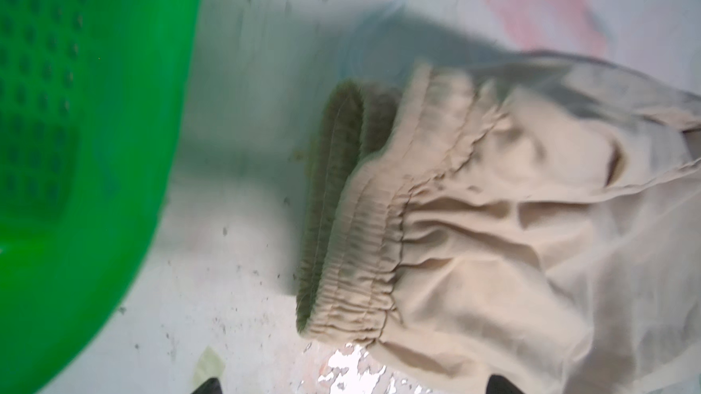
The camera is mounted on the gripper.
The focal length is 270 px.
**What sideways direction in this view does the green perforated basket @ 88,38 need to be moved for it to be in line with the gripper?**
right

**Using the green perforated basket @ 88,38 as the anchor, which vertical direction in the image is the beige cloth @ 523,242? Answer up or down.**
down

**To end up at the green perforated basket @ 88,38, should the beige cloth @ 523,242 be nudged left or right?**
left

